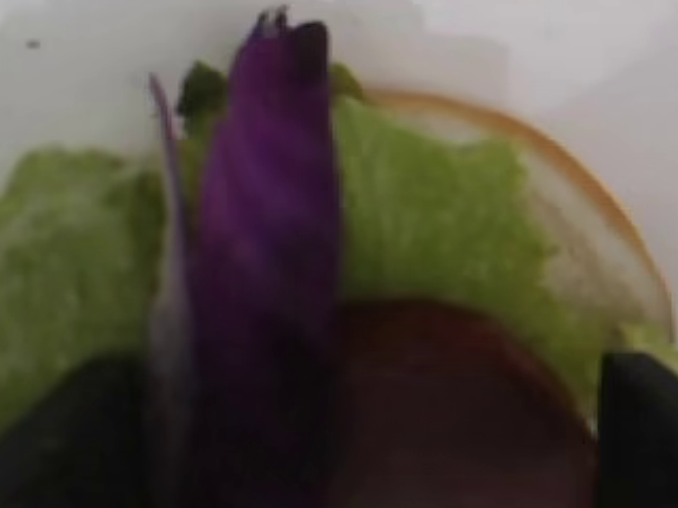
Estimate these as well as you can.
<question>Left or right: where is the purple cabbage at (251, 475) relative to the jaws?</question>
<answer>left</answer>
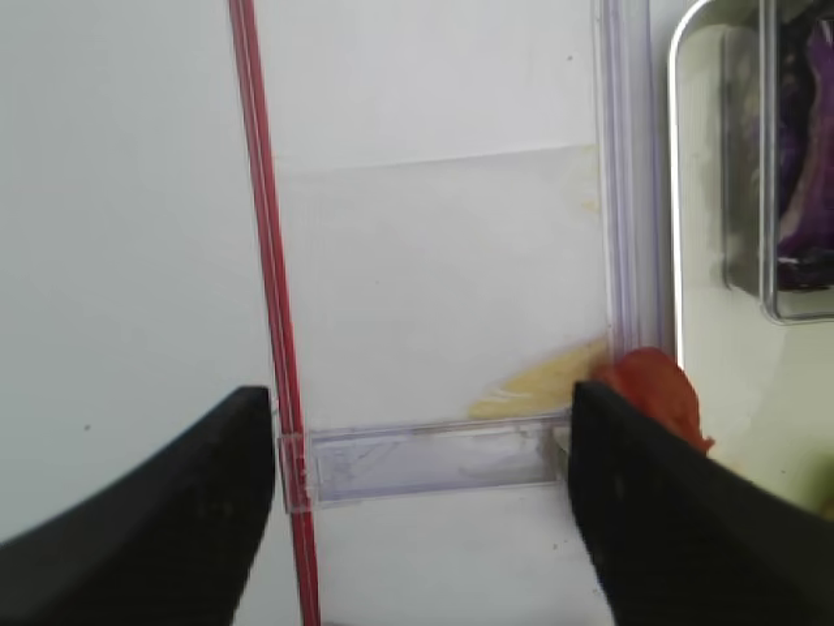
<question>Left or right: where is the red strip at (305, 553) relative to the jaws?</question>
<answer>left</answer>
